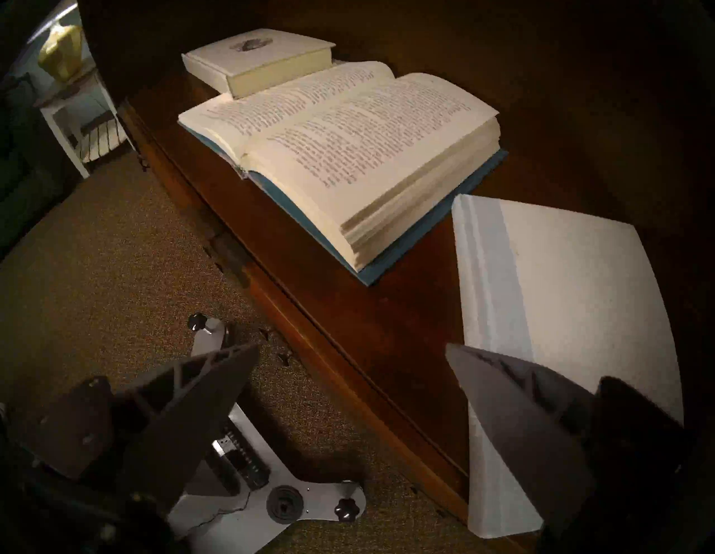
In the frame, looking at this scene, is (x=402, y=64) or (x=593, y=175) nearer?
(x=593, y=175)

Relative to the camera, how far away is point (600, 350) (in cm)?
16.1

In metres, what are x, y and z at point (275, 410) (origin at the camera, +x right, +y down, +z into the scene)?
(-0.246, 0.436, 0.839)

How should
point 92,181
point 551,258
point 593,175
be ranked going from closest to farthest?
point 551,258 → point 593,175 → point 92,181

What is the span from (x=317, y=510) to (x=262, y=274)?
746mm

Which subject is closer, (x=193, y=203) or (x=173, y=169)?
(x=193, y=203)

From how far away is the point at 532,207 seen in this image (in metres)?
0.224

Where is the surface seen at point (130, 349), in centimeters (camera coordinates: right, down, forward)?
(-84.2, 28.3, 91.7)

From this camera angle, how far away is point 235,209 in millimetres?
243

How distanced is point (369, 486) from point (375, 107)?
923 millimetres

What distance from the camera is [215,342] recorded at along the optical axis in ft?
2.809

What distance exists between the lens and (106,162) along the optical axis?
1.463 metres

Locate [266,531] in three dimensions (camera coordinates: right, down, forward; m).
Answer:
(-0.225, 0.676, 0.593)

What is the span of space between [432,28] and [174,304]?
3.806 feet

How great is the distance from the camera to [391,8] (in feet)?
0.875

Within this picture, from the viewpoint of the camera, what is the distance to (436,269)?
214 millimetres

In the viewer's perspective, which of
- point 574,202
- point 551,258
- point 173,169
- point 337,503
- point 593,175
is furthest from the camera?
point 337,503

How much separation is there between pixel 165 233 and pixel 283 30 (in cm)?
109.4

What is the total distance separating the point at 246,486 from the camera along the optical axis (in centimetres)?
64.0

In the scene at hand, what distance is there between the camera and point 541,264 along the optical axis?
7.67 inches

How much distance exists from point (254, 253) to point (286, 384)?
0.773m

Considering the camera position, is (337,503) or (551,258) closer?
(551,258)

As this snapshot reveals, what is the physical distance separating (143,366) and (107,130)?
1704 millimetres
